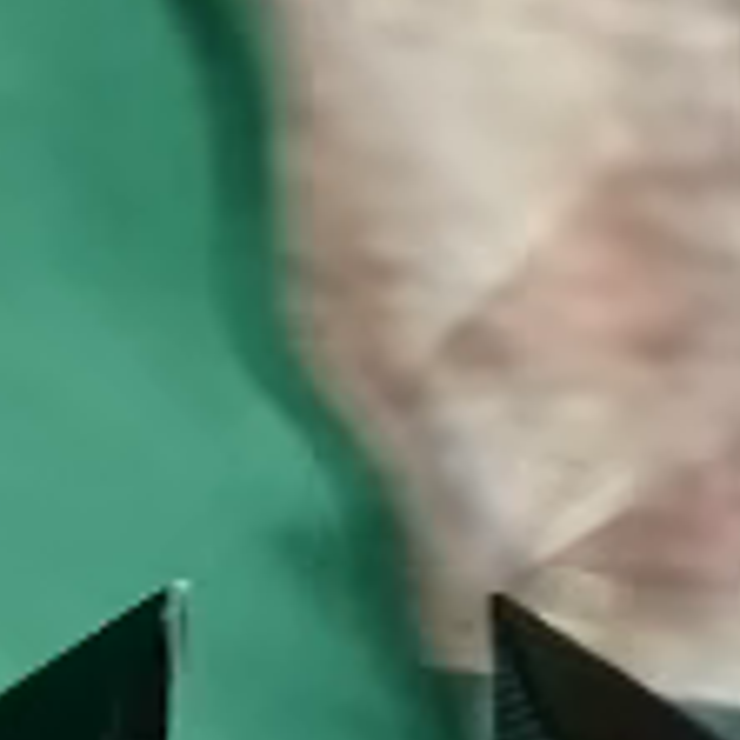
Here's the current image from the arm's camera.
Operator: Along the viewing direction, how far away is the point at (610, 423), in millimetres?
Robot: 178 millimetres
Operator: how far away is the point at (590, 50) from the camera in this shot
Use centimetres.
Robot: 15.3 centimetres
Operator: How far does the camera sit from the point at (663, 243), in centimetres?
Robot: 16.0 centimetres
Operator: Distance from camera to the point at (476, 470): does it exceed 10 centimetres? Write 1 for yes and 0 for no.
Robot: 1
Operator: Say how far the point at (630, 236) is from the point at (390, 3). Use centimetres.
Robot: 3.5 centimetres
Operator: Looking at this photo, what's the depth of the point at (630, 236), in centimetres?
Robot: 16.2 centimetres
